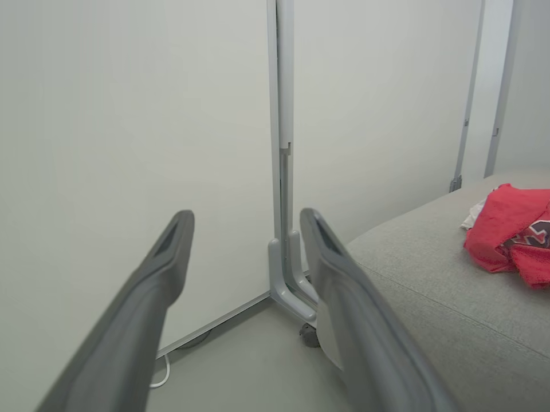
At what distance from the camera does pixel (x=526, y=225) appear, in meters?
0.386
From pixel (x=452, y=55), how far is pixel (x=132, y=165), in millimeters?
1295
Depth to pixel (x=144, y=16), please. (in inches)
17.8
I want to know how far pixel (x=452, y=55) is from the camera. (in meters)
1.144
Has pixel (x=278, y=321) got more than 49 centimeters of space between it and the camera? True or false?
True.
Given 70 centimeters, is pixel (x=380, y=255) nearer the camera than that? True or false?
True.
